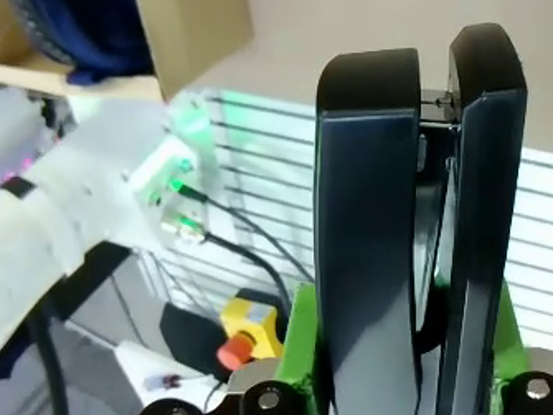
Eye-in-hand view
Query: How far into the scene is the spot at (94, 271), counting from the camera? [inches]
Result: About 92.0 inches
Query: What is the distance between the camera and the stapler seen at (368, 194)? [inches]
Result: About 4.1 inches
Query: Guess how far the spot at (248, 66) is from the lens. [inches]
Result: About 15.1 inches
